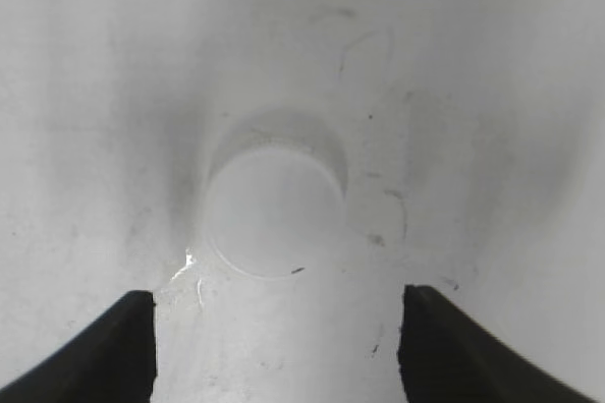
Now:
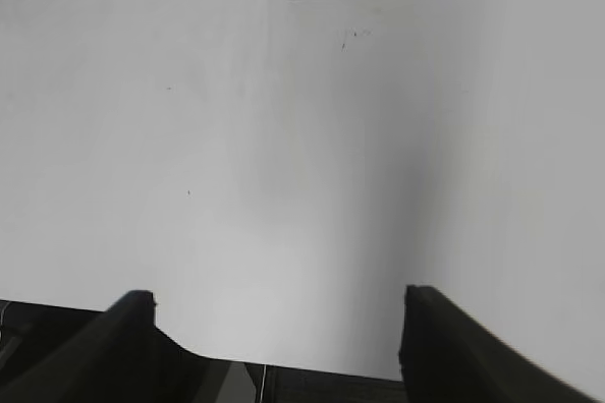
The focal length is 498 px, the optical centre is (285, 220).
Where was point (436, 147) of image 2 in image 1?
out of view
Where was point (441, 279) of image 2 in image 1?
out of view
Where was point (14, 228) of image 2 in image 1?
out of view
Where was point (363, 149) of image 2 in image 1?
out of view
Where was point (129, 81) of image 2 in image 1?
out of view
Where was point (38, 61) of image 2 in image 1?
out of view
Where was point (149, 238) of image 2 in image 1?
out of view
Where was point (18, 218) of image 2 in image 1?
out of view
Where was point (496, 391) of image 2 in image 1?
on the gripper
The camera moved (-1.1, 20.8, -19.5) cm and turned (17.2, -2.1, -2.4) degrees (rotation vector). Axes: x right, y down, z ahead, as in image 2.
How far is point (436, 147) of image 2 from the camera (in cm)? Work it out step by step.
In image 1: out of view, so can't triangulate
Depth by eye: about 33.5 cm
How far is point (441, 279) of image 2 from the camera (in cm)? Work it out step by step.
In image 1: out of view, so can't triangulate
Depth by eye: about 34.2 cm
